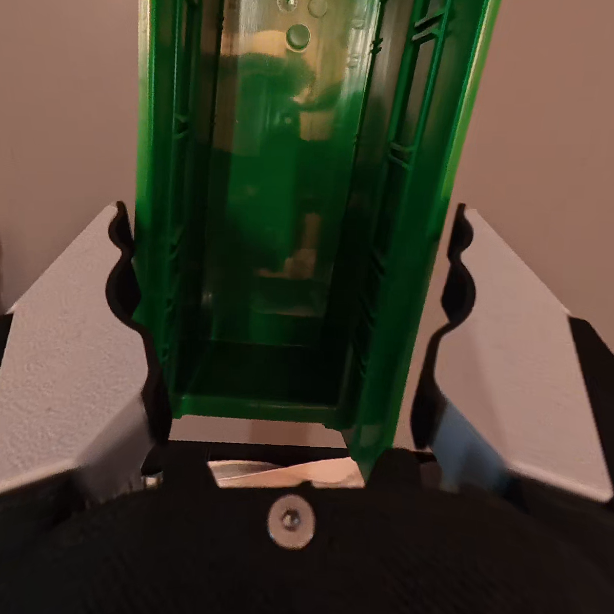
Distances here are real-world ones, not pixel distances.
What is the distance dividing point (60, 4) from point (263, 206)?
0.210 m

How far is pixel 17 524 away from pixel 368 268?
0.502ft

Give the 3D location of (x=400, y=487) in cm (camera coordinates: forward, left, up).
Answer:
(6.2, -1.2, -2.3)

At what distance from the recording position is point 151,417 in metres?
0.075

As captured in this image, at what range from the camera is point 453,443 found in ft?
0.243

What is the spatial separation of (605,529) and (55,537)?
0.222 ft

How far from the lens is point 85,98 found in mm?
271

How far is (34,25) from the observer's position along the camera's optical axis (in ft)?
0.797

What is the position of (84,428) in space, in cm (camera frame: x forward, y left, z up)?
(6.7, 3.5, -1.7)

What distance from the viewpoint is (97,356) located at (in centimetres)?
7.6

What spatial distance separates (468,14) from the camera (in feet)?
0.380

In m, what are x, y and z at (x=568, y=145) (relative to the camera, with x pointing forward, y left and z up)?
(0.320, -0.208, 0.133)

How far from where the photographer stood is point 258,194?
0.667 ft

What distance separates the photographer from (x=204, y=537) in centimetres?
5.4

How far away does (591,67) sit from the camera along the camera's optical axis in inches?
11.38
